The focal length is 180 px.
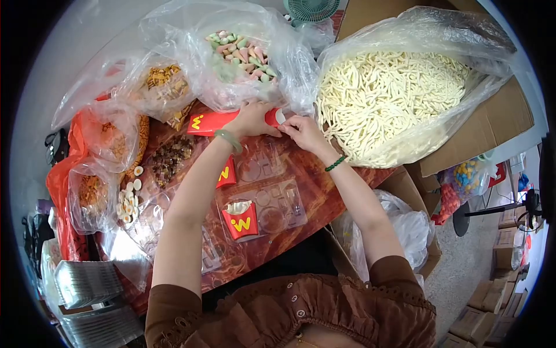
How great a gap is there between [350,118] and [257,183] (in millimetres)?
316

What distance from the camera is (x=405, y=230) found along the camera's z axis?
2.093 feet

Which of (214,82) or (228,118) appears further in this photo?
(228,118)

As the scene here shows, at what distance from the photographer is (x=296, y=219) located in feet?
1.382

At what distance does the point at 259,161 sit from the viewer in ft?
1.436

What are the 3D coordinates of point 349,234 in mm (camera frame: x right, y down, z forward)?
(290, 249, 708)

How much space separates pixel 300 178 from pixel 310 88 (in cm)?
22.8

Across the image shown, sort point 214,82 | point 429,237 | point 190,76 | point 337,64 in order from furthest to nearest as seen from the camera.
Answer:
point 429,237, point 337,64, point 214,82, point 190,76

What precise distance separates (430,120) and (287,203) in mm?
387

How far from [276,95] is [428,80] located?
0.443 m

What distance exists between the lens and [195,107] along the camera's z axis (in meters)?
0.486

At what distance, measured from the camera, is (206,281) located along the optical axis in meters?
0.376

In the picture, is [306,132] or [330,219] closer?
[306,132]

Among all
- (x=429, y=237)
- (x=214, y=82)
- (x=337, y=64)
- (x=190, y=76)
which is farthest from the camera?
(x=429, y=237)

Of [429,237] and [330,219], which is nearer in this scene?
[330,219]

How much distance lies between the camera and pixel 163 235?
21.4 centimetres

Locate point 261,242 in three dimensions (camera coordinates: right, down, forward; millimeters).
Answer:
(-51, 156, 409)

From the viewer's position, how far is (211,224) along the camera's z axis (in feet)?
1.355

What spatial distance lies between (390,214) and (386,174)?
0.424 m

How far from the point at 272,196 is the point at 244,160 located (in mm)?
118

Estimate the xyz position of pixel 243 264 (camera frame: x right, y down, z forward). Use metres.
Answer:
(-0.096, 0.213, 0.395)

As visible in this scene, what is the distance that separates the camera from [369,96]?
417mm

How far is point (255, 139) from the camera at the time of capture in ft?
1.485
